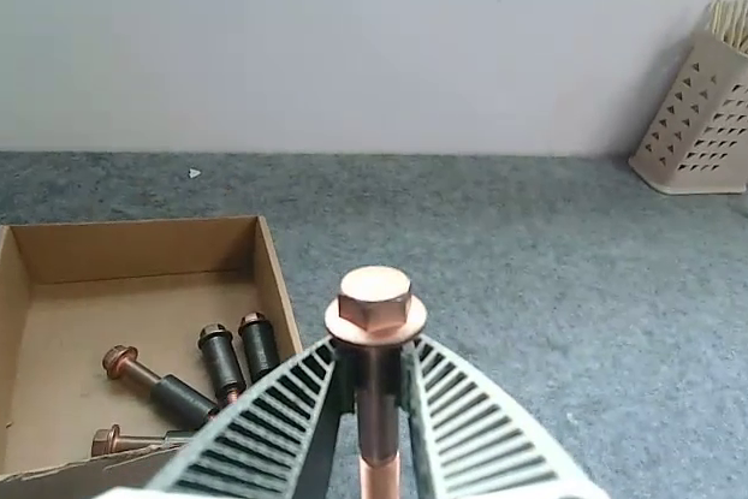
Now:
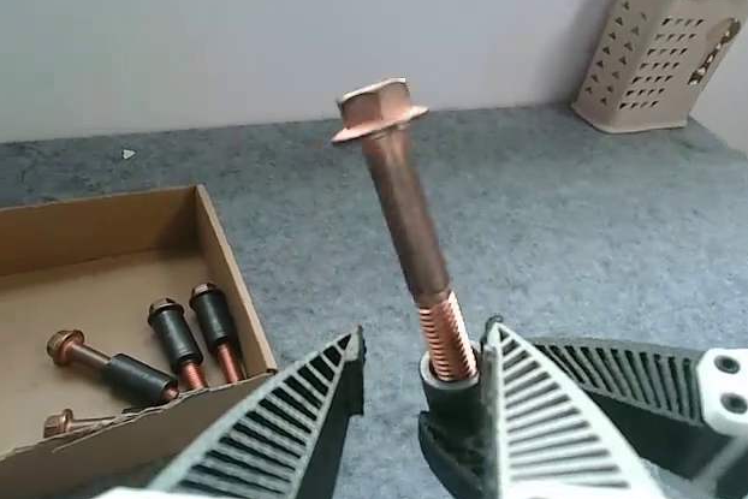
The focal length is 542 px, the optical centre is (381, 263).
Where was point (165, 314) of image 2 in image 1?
[215, 340]
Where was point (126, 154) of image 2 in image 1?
[193, 173]
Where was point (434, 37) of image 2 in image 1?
[499, 86]
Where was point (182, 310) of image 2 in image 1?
[231, 337]
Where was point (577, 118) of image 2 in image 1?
[634, 175]
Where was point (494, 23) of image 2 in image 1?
[561, 76]
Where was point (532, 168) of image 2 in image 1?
[583, 224]
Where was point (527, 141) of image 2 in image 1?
[580, 194]
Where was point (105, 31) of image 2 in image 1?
[188, 58]
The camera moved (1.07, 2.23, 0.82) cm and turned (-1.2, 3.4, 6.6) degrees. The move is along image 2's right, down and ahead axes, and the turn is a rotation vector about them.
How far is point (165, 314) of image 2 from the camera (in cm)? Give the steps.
Match in image 1: (215, 340)
Lens distortion: small
Corrected for the turn = (215, 340) rotated by (1.2, -3.4, -6.6) degrees = (189, 351)
Shift in y = 351 − 314 = 37 px
Pixels from centre = 351 − 263 = 88 px
Depth = (focal length × move down − pixels from centre × move ahead) ÷ shift = (542 × 2.23 − 88 × 0.82) ÷ 37 = (1208.66 − 72.16) ÷ 37 = 1136.5 ÷ 37 = 30.7 cm
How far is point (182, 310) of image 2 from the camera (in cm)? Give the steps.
Match in image 1: (231, 337)
Lens distortion: small
Corrected for the turn = (231, 337) rotated by (1.2, -3.4, -6.6) degrees = (205, 346)
Shift in y = 346 − 310 = 36 px
Pixels from centre = 346 − 263 = 83 px
Depth = (focal length × move down − pixels from centre × move ahead) ÷ shift = (542 × 2.23 − 83 × 0.82) ÷ 36 = (1208.66 − 68.06) ÷ 36 = 1140.6 ÷ 36 = 31.7 cm
